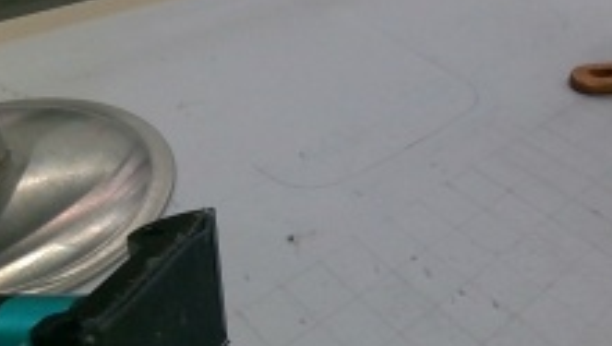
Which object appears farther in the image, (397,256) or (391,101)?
(391,101)

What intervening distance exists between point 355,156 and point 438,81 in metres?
0.09

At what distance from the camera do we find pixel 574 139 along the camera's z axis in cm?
31.4

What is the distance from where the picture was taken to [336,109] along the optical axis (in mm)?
339

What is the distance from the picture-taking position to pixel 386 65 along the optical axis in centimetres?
37.7

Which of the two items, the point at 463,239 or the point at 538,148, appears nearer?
the point at 463,239

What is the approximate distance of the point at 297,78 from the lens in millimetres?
366

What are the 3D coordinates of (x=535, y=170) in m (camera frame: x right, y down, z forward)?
(0.117, -0.002, 0.293)

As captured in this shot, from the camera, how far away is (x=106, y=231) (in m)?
0.26

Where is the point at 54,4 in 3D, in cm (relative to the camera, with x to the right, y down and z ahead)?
(-71.7, -48.5, 190.3)

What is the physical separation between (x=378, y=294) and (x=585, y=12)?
327mm

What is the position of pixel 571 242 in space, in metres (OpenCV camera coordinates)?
(0.119, 0.031, 0.253)

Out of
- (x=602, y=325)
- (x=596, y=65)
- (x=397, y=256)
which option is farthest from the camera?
(x=596, y=65)

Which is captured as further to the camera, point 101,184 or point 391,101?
point 391,101

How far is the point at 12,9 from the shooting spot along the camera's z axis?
6.157 feet

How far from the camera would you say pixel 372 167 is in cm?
29.9

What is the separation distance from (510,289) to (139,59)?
26.1cm

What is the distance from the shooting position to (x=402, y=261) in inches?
9.78

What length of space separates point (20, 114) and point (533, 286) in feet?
0.85

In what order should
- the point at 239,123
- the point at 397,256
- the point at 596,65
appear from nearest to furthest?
the point at 397,256, the point at 239,123, the point at 596,65

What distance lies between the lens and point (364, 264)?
0.25m

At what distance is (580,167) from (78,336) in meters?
0.28

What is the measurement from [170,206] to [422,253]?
0.375ft
